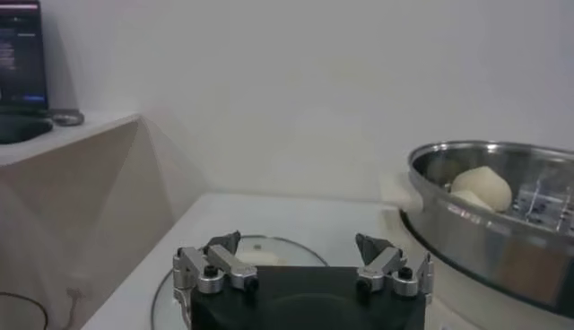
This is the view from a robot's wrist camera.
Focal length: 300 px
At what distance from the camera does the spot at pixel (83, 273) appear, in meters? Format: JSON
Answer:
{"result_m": 0.991}
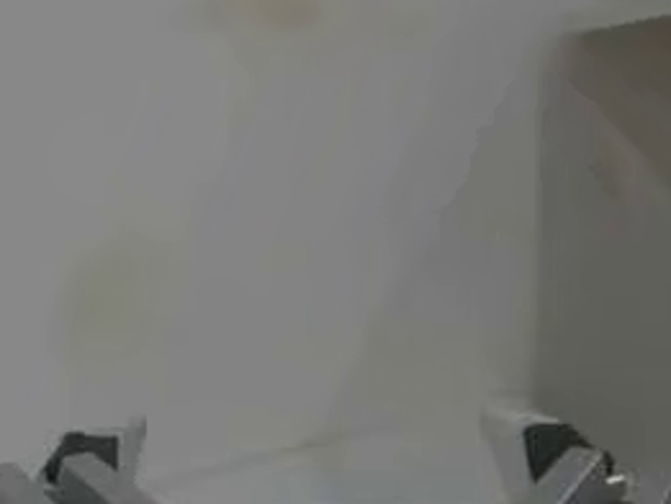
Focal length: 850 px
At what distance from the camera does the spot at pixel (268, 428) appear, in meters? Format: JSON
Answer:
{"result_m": 0.607}
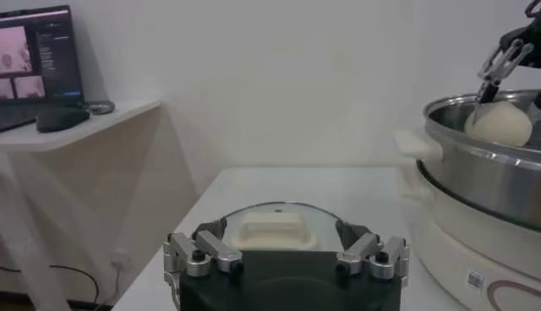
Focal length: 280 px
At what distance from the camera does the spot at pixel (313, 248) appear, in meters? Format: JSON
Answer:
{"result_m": 0.429}
